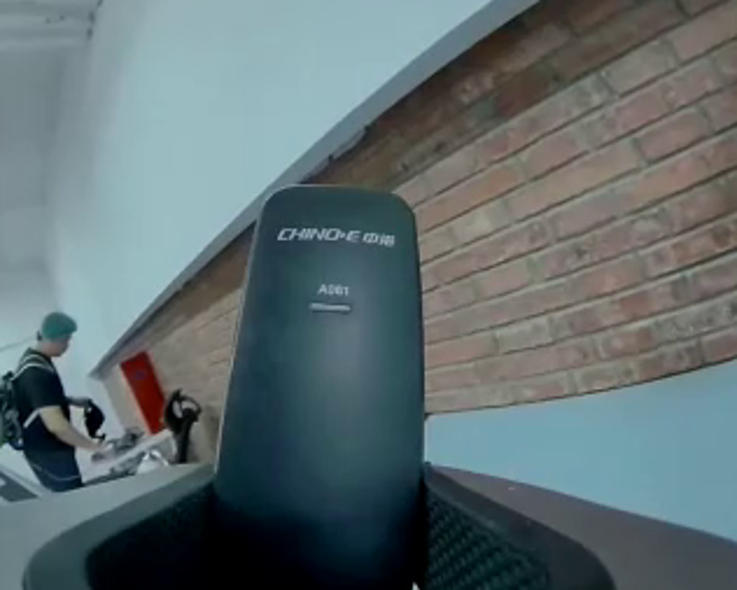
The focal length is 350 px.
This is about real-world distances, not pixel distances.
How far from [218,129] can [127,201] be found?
2.716 ft

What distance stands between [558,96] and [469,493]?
0.657 meters

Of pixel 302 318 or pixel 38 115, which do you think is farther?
pixel 38 115

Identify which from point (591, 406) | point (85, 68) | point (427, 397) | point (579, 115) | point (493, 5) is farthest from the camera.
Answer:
point (85, 68)

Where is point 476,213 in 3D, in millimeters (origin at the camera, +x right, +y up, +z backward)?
(214, 158, -675)

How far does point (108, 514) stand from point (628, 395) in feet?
2.461

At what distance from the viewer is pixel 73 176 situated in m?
1.759

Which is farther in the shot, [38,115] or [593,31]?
[38,115]

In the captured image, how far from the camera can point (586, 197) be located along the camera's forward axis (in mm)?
556

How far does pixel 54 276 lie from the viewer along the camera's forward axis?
10.238 ft

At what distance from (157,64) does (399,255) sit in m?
1.301

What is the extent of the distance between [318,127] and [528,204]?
42.7cm

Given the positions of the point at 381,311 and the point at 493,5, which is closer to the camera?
the point at 381,311

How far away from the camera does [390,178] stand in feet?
2.475

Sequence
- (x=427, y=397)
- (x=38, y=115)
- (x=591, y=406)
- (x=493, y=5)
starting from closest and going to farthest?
(x=493, y=5) < (x=591, y=406) < (x=427, y=397) < (x=38, y=115)

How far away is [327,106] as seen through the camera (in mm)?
626

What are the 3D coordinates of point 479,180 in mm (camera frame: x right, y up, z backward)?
(215, 216, -652)

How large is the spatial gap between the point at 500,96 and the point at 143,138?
1.207m

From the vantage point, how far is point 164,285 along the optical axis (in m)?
1.284

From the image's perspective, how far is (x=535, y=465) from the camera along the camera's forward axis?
53.2cm

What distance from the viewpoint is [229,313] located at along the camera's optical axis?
130.1 centimetres

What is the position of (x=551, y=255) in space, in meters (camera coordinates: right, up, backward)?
(0.336, 0.070, -0.620)

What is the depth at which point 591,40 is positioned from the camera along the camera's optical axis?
46.3cm
